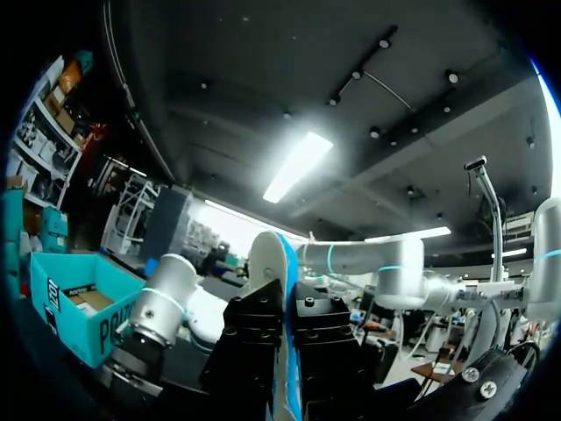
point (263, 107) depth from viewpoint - 6.8 ft
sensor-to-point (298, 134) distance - 7.9 ft
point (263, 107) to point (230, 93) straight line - 1.6 ft
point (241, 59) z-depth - 4.7 ft
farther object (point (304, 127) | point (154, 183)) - point (154, 183)
